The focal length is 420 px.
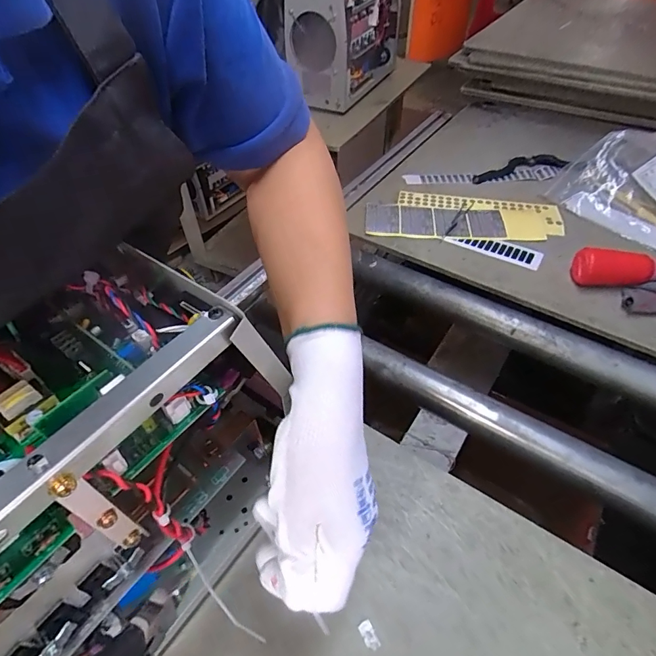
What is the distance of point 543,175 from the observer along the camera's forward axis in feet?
2.449

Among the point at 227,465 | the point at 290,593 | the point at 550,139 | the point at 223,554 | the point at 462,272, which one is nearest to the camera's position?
the point at 290,593

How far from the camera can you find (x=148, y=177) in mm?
234

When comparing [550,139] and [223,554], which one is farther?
[550,139]

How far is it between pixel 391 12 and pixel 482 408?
1141 millimetres

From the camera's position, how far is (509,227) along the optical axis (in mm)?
664

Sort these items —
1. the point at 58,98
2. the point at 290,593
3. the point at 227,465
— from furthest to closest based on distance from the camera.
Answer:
1. the point at 227,465
2. the point at 290,593
3. the point at 58,98

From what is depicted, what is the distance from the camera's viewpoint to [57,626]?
0.746ft

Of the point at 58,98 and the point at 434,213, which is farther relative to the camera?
the point at 434,213

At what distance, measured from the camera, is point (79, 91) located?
18.6 cm

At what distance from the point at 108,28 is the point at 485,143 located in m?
0.987

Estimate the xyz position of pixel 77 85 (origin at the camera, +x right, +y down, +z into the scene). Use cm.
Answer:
(-11.1, -10.7, 18.5)

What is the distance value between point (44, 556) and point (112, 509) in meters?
0.031

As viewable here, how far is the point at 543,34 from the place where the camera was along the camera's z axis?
3.129ft

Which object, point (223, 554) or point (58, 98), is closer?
point (58, 98)

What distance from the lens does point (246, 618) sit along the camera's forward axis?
0.328 metres

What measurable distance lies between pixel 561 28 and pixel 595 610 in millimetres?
1089

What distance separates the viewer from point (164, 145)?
0.779 feet

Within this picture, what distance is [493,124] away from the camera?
99.0 centimetres

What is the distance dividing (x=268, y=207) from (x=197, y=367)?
14.6 cm

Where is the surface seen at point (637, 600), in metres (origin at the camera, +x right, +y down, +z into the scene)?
(0.251, 0.222, 0.341)

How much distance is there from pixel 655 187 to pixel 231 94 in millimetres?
729

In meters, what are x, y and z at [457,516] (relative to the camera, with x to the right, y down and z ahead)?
(0.118, 0.172, 0.382)
